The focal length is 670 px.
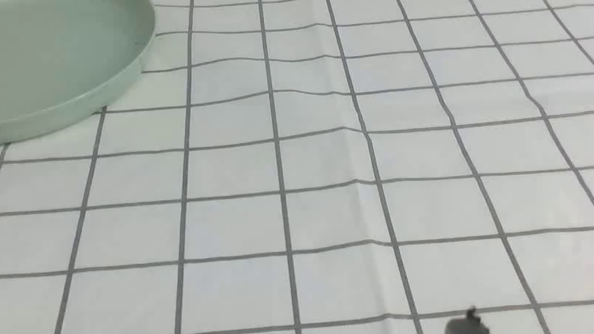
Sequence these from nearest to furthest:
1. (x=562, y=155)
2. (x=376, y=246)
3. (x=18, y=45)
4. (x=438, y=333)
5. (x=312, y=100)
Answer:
(x=438, y=333) → (x=376, y=246) → (x=562, y=155) → (x=312, y=100) → (x=18, y=45)

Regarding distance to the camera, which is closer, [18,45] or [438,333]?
[438,333]

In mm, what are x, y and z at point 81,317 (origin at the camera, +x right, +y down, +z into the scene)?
(-88, 62, 269)

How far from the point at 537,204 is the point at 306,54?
6.89 inches

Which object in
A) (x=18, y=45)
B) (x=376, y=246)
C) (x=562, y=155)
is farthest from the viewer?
(x=18, y=45)

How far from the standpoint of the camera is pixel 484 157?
34.1cm

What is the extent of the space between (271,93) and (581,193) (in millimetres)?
173

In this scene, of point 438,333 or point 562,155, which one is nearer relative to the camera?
point 438,333

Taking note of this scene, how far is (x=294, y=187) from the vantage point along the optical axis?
1.070 feet

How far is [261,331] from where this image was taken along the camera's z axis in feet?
0.86

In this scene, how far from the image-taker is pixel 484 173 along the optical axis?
1.085ft

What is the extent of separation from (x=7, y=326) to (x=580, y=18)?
385 mm

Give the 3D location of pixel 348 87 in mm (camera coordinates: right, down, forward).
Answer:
(30, -46, 392)

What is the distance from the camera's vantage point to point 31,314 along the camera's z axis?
0.27m

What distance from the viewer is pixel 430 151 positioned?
34.5 centimetres

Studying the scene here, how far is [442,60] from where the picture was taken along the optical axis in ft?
1.35

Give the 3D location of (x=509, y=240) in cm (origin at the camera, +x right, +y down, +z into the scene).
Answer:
(9.4, 3.2, 29.6)

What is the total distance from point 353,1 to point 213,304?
0.898 ft

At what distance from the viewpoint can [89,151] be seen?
1.158 feet

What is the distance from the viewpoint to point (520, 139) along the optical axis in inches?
13.80

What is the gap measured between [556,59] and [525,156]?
0.10 m

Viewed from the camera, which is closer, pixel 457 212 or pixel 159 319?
pixel 159 319

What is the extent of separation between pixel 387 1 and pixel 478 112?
0.450ft
